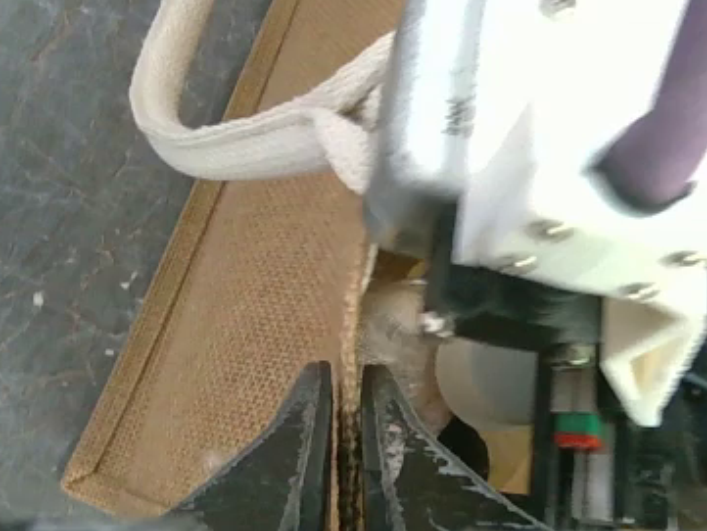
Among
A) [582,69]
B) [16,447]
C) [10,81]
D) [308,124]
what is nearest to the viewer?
[582,69]

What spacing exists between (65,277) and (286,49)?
0.157 metres

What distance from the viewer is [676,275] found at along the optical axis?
9.5 cm

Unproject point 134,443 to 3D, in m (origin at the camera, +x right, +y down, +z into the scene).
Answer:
(-0.094, 0.076, 0.325)

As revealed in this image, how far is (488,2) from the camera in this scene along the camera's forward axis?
4.19 inches

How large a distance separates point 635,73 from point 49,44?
32.1 centimetres

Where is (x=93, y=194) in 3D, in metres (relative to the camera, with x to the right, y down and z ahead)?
(-0.120, -0.032, 0.352)

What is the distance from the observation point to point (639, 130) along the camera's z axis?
82 mm

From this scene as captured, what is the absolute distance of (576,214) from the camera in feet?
0.284

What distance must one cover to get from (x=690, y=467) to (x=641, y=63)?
8.7 centimetres

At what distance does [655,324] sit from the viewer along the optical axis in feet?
0.363

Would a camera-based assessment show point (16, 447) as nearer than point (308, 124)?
No

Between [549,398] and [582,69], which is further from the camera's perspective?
[549,398]

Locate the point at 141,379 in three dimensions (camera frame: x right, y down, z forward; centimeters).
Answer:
(-9.4, 5.1, 34.0)

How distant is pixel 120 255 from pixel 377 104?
0.250 meters

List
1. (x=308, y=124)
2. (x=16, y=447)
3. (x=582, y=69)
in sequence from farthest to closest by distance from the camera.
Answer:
(x=16, y=447)
(x=308, y=124)
(x=582, y=69)

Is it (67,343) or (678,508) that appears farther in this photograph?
(67,343)

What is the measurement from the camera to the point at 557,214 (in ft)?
0.285

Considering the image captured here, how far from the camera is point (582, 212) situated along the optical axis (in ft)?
0.283

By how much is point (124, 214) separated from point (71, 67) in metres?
0.073

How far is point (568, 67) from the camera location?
3.97 inches

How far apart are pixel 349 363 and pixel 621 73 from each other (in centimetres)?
6.0

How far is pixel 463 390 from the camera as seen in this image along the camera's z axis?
0.706 feet
